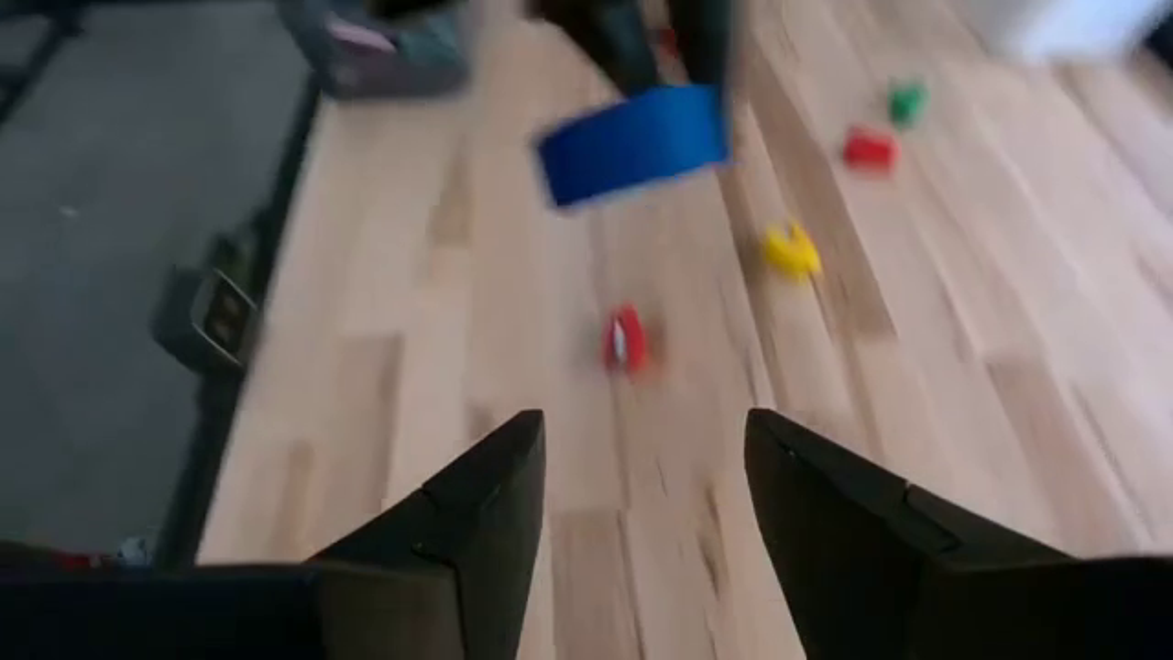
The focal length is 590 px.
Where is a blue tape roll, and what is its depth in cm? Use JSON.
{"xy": [649, 138], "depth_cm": 17.2}
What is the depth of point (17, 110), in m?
1.78
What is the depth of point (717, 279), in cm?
39.6
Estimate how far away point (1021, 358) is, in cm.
35.7
